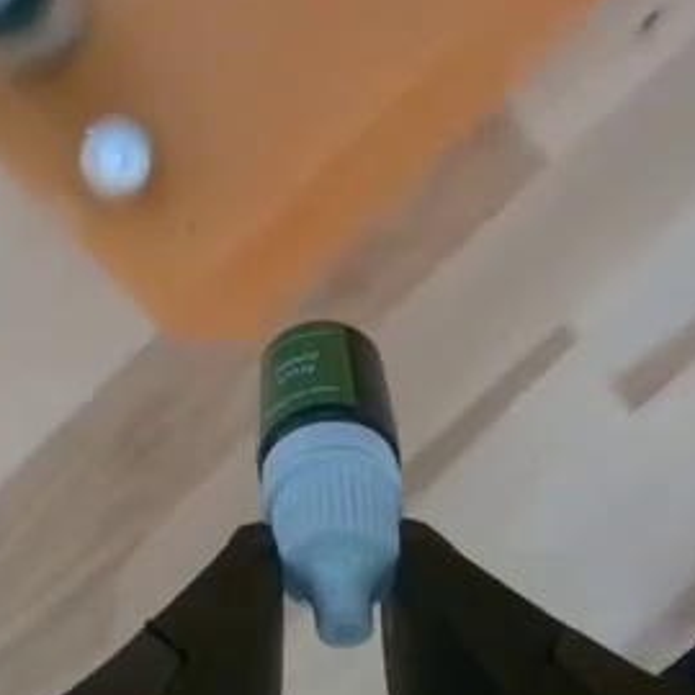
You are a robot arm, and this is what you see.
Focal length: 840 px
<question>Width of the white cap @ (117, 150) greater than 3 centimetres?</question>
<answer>Nope</answer>
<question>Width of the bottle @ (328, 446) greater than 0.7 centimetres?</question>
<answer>Yep</answer>
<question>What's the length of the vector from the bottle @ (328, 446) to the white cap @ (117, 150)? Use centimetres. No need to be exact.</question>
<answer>About 13 centimetres</answer>
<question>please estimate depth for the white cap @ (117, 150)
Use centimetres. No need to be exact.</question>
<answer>About 21 centimetres</answer>
